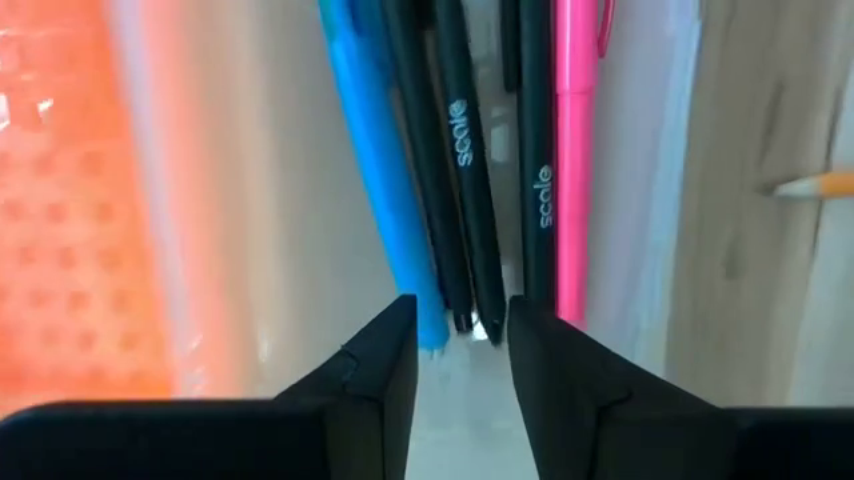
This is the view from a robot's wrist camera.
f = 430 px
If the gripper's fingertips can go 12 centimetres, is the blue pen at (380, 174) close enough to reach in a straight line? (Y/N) Y.
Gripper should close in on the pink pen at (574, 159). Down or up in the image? up
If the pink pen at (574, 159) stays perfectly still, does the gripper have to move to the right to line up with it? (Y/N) Y.
